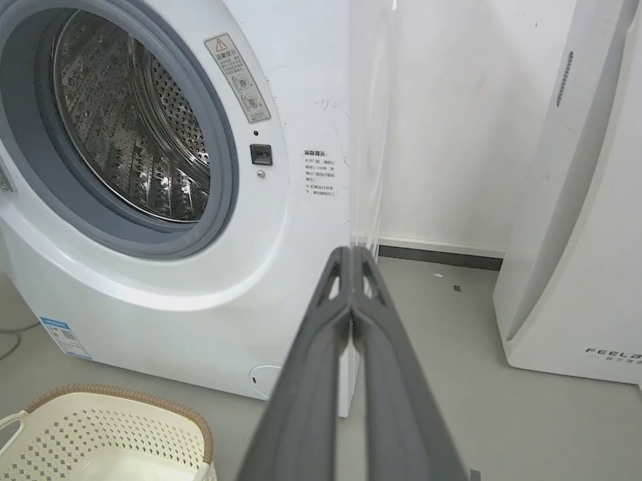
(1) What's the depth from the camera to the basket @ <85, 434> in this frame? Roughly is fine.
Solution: 54 centimeters
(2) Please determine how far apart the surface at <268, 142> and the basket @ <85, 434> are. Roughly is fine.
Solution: 57 centimeters
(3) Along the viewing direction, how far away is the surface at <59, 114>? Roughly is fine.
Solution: 50 centimeters
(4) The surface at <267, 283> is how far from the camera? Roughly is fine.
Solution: 43 centimeters
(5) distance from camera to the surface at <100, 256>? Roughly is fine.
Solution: 53 centimeters
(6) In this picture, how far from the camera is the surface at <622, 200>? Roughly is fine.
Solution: 40 centimeters
